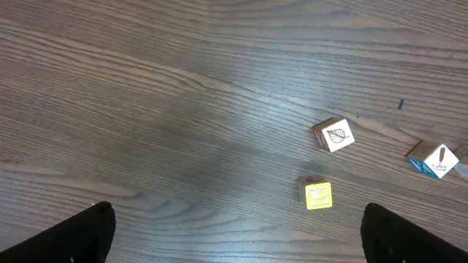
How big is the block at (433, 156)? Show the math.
True size ~ 4.1 cm
Endpoints: (419, 171), (445, 146)
Apparent size = sqrt((445 - 419)**2 + (171 - 146)**2) = 36 px
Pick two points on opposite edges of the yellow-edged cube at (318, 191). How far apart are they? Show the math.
True size ~ 3.5 cm
Endpoints: (300, 194), (330, 190)
Apparent size = sqrt((330 - 300)**2 + (194 - 190)**2) = 30 px
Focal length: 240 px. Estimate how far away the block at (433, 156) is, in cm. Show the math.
Distance from the camera = focal length * true size / apparent size = 240 * 4.1 / 36 = 27.3 cm
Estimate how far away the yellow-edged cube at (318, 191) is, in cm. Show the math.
Distance from the camera = focal length * true size / apparent size = 240 * 3.5 / 30 = 28.0 cm
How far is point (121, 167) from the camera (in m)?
0.296
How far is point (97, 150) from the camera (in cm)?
29.4
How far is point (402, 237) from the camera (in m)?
0.071
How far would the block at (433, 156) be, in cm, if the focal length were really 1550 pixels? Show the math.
Distance from the camera = focal length * true size / apparent size = 1550 * 4.1 / 36 = 176.5 cm
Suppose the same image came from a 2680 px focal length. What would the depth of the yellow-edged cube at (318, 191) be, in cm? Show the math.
Distance from the camera = focal length * true size / apparent size = 2680 * 3.5 / 30 = 312.7 cm
